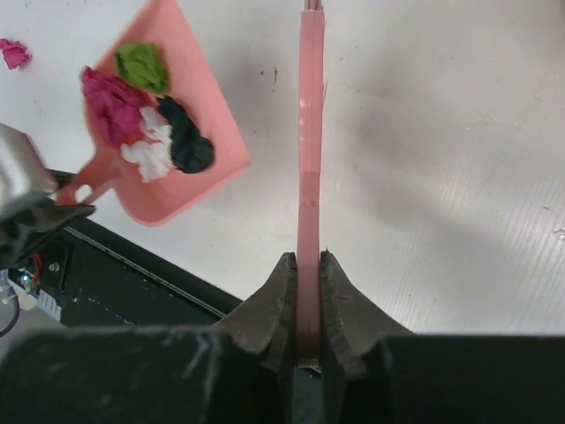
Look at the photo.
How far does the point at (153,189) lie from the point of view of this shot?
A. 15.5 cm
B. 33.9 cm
B. 33.9 cm

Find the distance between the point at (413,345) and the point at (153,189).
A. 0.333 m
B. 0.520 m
A. 0.333 m

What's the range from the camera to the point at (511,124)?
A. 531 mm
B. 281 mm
B. 281 mm

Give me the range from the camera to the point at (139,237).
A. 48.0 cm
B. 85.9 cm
A. 48.0 cm

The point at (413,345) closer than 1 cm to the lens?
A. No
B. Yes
A. No

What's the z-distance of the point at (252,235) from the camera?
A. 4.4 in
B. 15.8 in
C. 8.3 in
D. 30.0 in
B. 15.8 in

